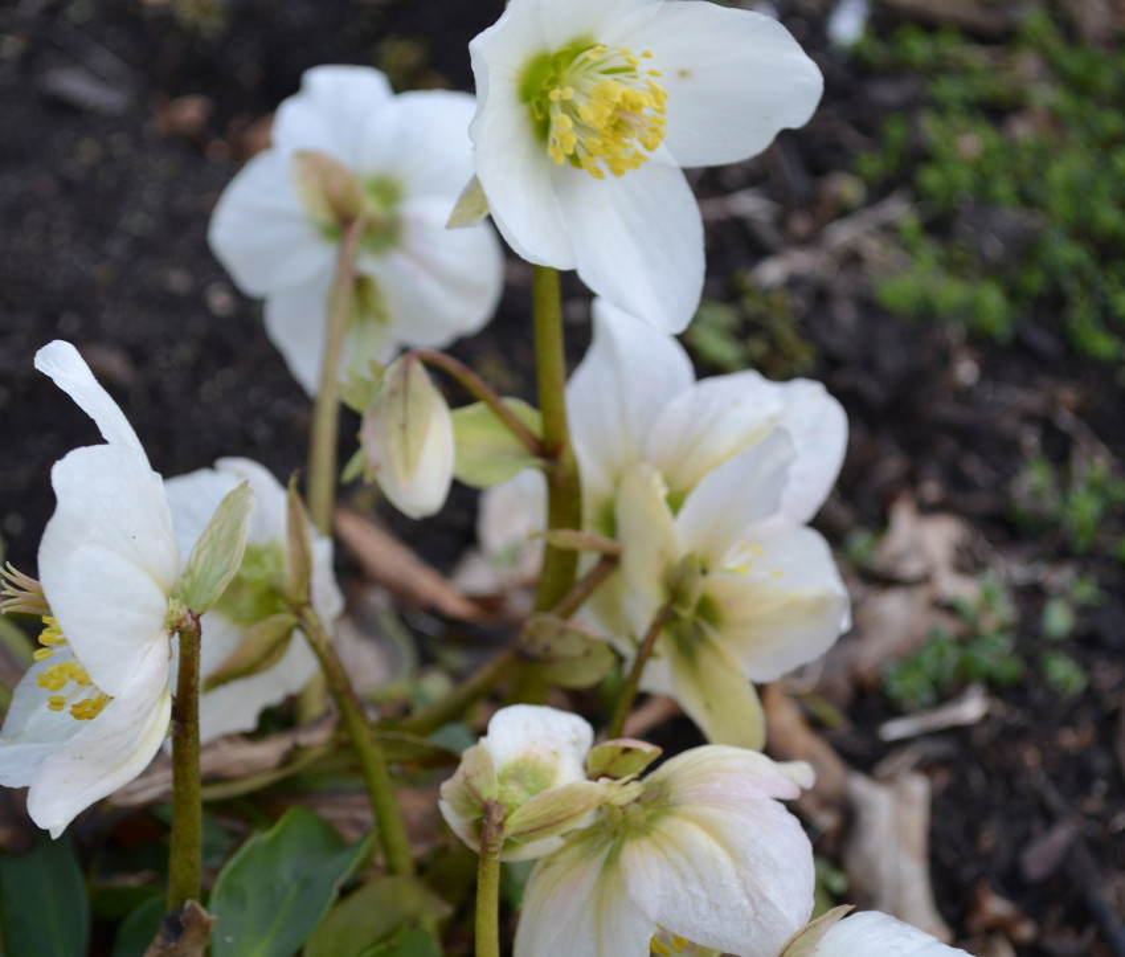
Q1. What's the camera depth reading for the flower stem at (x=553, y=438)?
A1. around 15.3 inches

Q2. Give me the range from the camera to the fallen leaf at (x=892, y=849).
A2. around 18.8 inches

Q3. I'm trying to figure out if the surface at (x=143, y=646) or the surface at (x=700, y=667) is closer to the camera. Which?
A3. the surface at (x=143, y=646)

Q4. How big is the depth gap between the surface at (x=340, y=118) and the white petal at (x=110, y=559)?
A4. around 6.0 inches

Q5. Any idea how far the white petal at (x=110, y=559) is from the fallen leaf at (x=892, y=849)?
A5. around 9.8 inches

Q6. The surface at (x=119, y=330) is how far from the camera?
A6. around 22.7 inches

